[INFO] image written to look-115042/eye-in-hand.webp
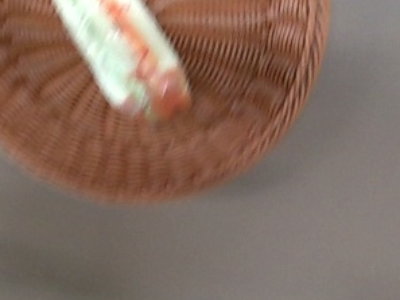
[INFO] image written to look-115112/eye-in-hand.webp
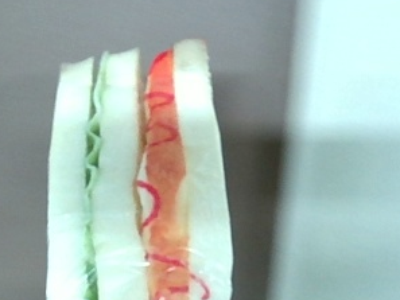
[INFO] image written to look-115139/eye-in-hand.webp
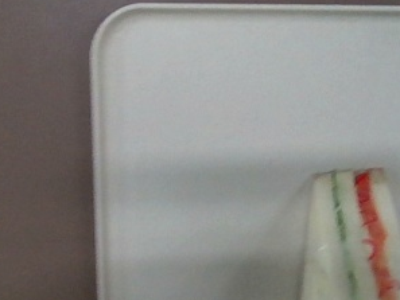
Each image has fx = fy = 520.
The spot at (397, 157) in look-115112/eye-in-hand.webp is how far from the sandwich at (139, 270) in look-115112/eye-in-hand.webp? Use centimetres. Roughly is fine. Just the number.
16
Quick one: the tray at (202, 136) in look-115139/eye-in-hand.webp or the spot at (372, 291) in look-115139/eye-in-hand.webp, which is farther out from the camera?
tray at (202, 136) in look-115139/eye-in-hand.webp
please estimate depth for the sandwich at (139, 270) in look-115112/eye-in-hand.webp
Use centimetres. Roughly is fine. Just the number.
12
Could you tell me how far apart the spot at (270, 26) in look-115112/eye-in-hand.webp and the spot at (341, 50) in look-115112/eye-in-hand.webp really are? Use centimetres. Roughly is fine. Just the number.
3
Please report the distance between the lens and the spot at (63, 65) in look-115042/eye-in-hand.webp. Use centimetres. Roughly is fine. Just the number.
45
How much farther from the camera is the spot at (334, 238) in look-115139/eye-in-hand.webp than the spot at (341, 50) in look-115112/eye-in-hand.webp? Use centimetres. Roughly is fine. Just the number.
10
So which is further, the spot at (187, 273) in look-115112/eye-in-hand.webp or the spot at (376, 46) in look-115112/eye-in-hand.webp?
spot at (376, 46) in look-115112/eye-in-hand.webp
